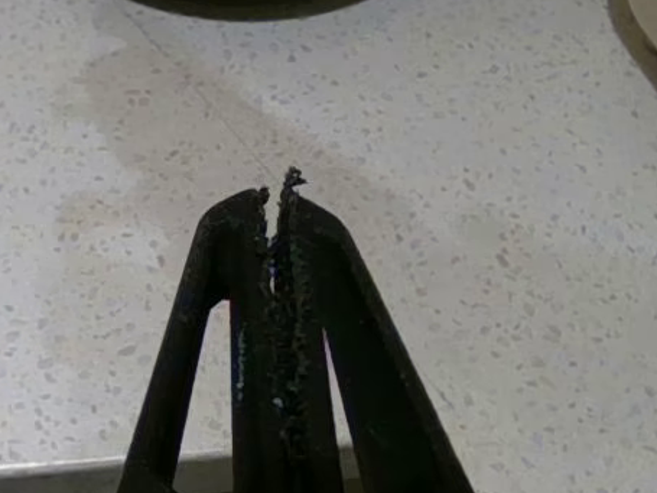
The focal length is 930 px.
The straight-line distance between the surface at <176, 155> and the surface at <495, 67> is 133mm.
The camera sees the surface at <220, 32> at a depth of 365mm.
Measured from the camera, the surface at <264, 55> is 362mm away.
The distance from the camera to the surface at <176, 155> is 330mm.
